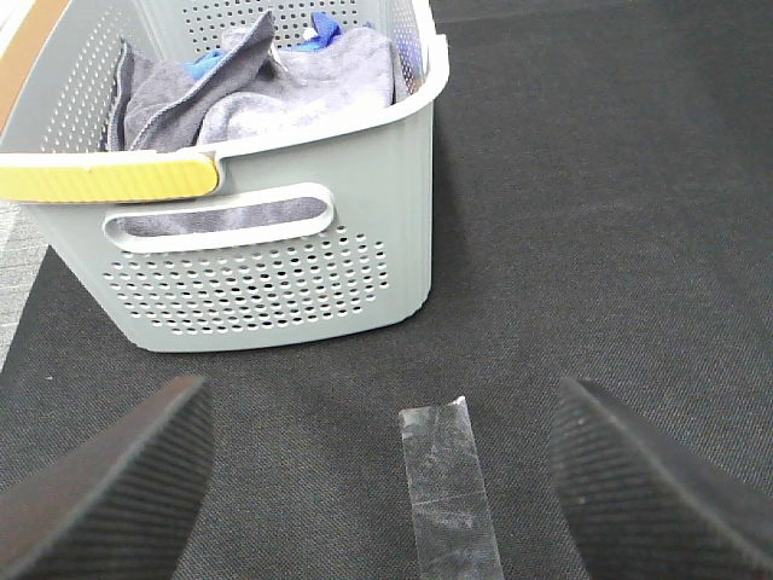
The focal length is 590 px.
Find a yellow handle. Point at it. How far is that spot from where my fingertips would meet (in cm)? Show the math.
Where the fingertips would meet: at (383, 420), depth ≈ 12.1 cm
Yellow handle: at (110, 180), depth ≈ 28.6 cm
Forward = object depth − fingertip depth = 28.6 − 12.1 = 16.5 cm
Right of the fingertips ≈ -13.0 cm
Down from the fingertips ≈ -7.1 cm
Total distance = √(forward² + right² + down²) = √(16.5² + (-13.0)² + (-7.1)²) = 22.2 cm
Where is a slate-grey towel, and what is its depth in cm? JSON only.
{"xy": [291, 91], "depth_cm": 49.0}
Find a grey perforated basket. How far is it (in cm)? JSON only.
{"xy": [267, 267], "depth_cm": 35.9}
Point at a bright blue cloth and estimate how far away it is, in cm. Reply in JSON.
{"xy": [324, 27], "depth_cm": 58.1}
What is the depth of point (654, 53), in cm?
63.6
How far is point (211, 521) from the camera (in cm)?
36.0
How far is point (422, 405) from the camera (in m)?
0.397
